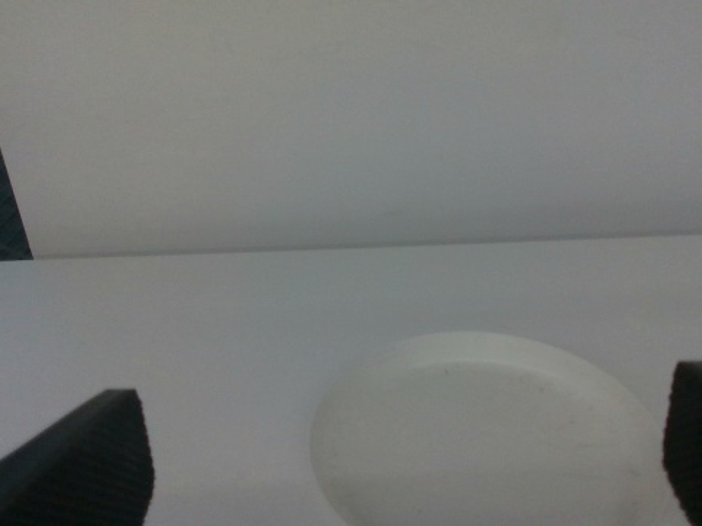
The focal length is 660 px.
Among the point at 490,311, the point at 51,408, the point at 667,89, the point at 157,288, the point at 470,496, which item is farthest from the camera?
the point at 667,89

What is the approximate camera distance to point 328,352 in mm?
439

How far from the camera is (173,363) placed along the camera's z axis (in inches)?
17.20

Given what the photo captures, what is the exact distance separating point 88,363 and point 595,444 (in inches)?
12.48

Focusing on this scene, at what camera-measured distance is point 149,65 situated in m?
0.549

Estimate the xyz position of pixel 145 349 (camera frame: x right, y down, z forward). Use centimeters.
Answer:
(-13.7, 5.8, 45.2)

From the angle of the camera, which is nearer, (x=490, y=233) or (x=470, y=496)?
(x=470, y=496)

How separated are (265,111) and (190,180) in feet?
0.307

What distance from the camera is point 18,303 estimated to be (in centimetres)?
51.3

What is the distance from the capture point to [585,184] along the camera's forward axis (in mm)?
613

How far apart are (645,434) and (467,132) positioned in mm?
318

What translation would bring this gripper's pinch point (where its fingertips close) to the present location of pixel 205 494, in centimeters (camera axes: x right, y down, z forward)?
(-8.3, 8.8, 22.1)

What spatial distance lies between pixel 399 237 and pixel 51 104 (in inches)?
12.57

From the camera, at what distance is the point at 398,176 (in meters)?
0.602

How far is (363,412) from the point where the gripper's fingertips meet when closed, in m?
0.274

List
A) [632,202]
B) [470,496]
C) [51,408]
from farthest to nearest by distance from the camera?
[632,202], [51,408], [470,496]

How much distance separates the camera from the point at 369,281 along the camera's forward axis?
523 mm

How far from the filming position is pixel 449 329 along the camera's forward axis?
0.458m

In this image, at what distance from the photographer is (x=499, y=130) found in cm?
58.4

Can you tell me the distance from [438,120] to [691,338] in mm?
272

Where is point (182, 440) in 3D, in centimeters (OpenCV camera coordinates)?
(-9.4, 9.9, 37.4)

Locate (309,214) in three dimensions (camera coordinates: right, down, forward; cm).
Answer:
(-3.9, -4.6, 61.8)

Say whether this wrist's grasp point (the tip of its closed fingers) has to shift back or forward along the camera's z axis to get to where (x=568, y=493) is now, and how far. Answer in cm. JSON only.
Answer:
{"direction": "forward", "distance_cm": 21.0}

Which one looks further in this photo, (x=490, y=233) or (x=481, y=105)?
(x=490, y=233)

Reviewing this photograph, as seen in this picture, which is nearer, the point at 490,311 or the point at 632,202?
the point at 490,311

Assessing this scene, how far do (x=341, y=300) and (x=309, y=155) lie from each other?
0.157m

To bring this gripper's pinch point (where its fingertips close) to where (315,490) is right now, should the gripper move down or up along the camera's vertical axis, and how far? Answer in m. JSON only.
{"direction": "down", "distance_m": 0.084}
